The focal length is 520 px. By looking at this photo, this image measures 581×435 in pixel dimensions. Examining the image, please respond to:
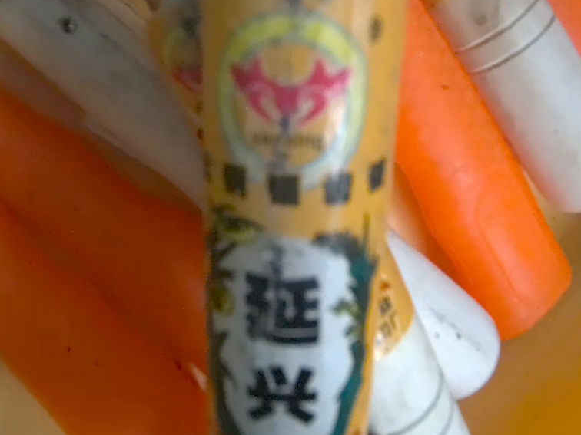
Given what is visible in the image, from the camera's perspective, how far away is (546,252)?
0.15 m

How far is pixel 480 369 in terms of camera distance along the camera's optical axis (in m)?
0.14

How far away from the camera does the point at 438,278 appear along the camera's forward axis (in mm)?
132

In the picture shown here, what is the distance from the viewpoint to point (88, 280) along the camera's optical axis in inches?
4.57

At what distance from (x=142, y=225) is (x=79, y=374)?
34mm

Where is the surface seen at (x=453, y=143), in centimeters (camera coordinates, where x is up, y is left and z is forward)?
(1.8, -4.1, 13.1)

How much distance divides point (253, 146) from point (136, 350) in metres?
0.08

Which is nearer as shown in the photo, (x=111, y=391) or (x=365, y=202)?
(x=365, y=202)

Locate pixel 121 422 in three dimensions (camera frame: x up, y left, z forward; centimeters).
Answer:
(-4.3, 3.8, 12.0)

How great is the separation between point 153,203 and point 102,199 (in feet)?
0.04

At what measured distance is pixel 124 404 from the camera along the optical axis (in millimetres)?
119

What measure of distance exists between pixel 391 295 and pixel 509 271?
0.06 metres

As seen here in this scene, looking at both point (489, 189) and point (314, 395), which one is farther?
point (489, 189)

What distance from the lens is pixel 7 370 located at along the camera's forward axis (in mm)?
120

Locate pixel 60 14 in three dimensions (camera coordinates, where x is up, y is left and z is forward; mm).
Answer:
(36, 44, 93)

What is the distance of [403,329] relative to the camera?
4.14 inches

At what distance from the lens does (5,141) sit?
0.10 meters

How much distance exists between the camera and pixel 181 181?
0.354 ft

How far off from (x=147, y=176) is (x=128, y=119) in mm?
16
